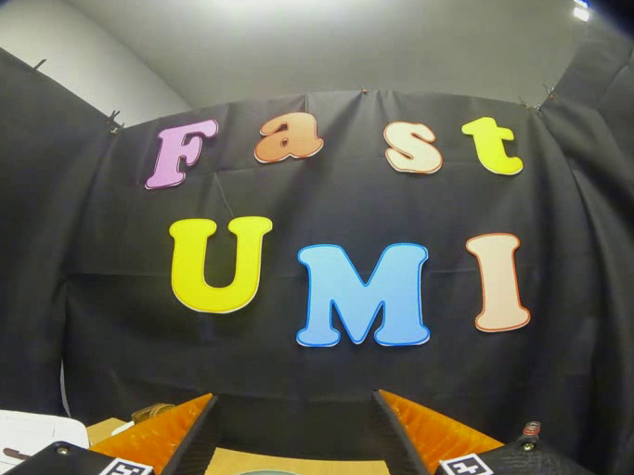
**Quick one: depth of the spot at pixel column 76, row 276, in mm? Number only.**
769

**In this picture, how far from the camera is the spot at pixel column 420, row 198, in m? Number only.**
0.824

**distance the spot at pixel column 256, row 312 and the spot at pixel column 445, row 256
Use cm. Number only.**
53.3

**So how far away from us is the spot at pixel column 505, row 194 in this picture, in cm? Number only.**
79.4

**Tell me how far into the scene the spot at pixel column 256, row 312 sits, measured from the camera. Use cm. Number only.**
75.1

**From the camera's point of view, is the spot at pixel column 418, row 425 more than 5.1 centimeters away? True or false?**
true

